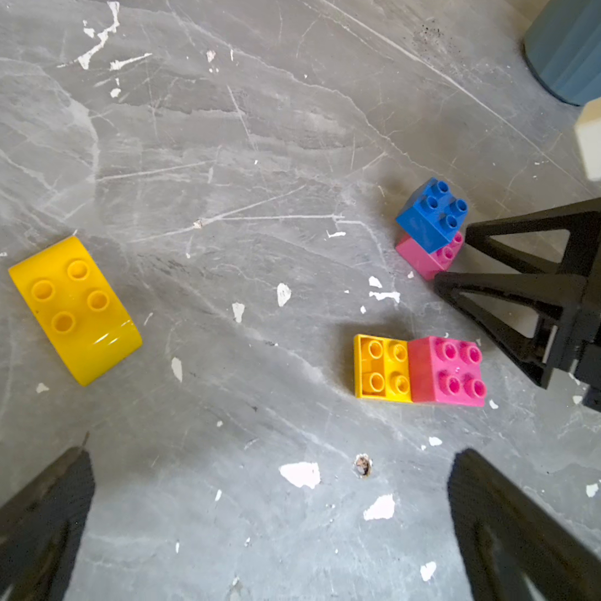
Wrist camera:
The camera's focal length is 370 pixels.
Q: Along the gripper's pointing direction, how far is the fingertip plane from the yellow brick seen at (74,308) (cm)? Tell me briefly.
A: Close to 7.6 cm.
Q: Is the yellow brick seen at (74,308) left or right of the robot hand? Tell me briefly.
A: The answer is left.
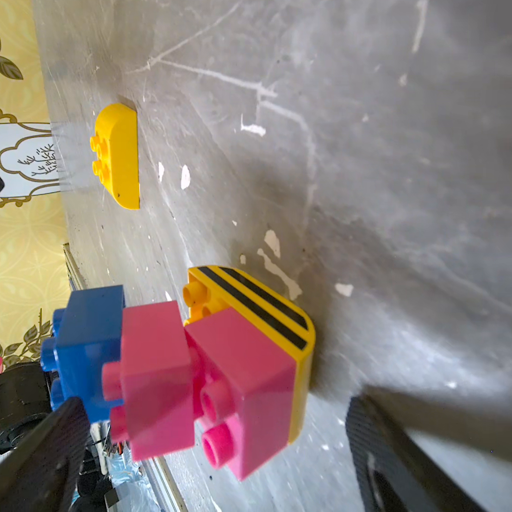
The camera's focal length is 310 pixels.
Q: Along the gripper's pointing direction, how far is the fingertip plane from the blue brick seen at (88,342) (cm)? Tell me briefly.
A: Close to 1.0 cm.
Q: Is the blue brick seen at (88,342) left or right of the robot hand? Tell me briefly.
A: The answer is left.
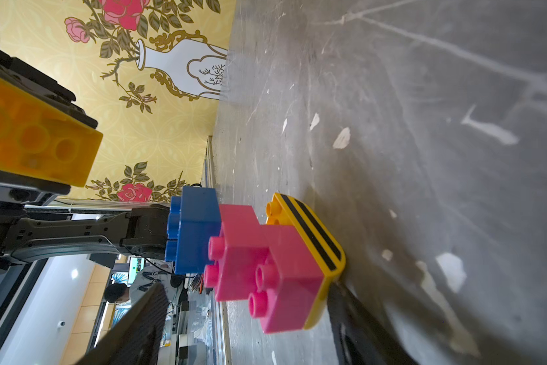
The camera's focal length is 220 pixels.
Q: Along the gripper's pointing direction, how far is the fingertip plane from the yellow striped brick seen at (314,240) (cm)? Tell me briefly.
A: Close to 0.7 cm.
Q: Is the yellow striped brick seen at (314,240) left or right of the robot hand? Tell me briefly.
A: The answer is right.
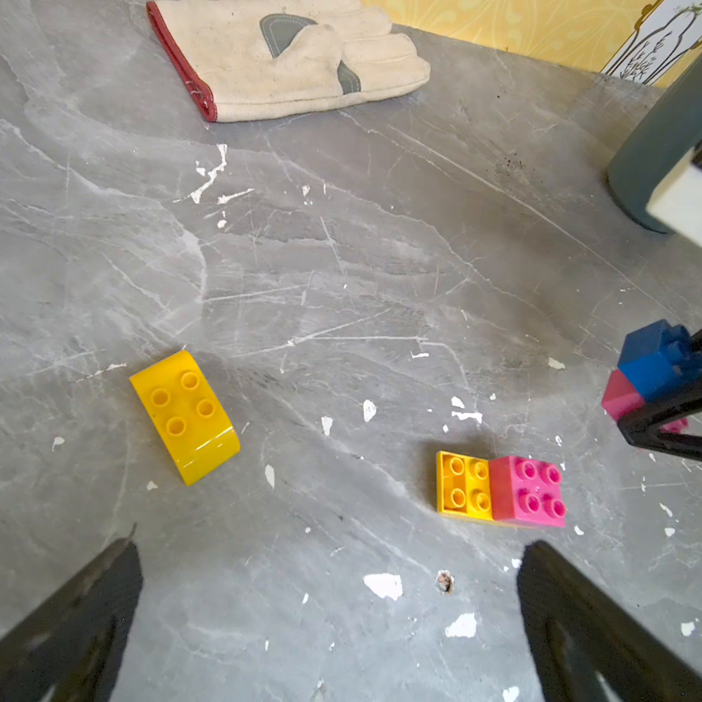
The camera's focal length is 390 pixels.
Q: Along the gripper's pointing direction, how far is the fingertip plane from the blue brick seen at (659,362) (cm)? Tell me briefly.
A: Close to 10.2 cm.
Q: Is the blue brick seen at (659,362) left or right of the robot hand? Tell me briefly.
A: The answer is right.
